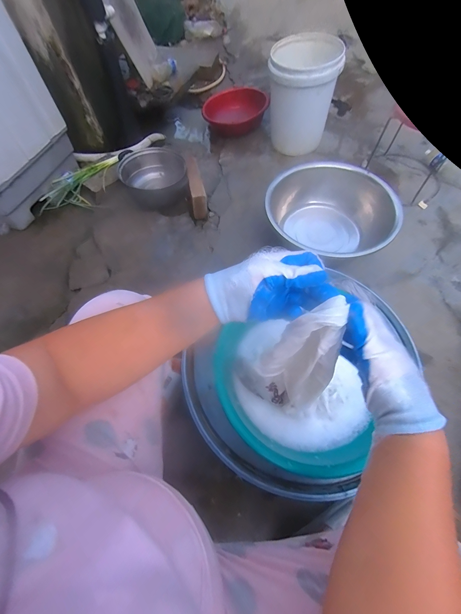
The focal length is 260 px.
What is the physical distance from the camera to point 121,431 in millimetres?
384

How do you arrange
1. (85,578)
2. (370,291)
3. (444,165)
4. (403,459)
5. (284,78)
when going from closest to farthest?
(85,578), (403,459), (370,291), (284,78), (444,165)

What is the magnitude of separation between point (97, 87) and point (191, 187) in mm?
732

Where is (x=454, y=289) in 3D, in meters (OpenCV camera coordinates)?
(0.825, -0.066, 0.947)

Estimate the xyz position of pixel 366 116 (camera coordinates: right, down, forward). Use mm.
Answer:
(792, -1107, 1498)

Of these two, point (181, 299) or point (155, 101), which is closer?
point (181, 299)

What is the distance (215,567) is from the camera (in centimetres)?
33.6

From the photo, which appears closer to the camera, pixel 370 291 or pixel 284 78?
pixel 370 291

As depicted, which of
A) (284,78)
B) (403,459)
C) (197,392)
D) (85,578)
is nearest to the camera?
(85,578)

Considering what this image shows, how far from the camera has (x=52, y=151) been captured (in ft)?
3.675

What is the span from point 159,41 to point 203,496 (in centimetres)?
294.4

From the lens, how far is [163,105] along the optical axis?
57.17 inches

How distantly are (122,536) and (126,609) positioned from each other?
60 millimetres

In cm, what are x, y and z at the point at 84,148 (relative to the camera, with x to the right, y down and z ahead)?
(-74.3, -81.2, 131.4)

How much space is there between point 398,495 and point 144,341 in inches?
11.59

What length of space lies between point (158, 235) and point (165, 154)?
463 mm

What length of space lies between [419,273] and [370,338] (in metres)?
0.918

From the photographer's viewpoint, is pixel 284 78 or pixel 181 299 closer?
pixel 181 299

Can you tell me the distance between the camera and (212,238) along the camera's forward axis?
113.5 centimetres

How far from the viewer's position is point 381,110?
4.687 feet

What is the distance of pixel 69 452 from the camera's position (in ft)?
1.132

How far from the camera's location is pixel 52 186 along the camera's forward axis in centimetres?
114.7

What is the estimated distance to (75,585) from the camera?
195 mm
